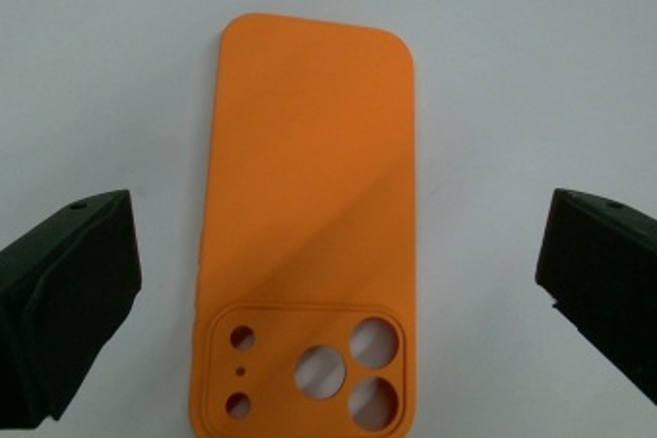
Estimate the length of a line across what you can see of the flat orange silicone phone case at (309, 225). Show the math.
Physical size ≈ 7.4 cm
Opposite edges: (204, 225), (415, 225)
Apparent size = 415 - 204 = 211 px
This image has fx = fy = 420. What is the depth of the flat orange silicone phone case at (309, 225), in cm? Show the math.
Depth = focal length × physical size / apparent size = 420 × 7.4 / 211 = 14.7 cm
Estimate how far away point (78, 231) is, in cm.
7.0
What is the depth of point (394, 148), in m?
0.157
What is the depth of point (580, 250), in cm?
6.8
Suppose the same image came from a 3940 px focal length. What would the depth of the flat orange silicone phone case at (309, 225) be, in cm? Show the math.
Depth = focal length × physical size / apparent size = 3940 × 7.4 / 211 = 138.2 cm
